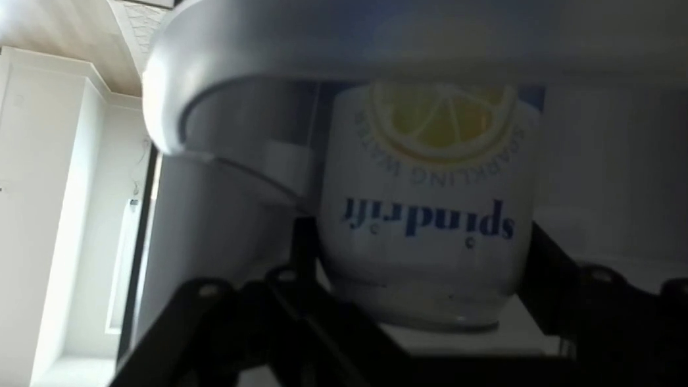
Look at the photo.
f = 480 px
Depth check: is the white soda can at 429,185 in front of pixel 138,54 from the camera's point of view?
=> Yep.
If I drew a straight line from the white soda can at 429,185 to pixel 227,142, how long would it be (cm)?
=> About 5.2 cm.
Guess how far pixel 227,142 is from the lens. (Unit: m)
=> About 0.114 m.
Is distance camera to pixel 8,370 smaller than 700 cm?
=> Yep.
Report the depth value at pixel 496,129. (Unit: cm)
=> About 12.5 cm.
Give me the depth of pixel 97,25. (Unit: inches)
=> About 134.5 in.
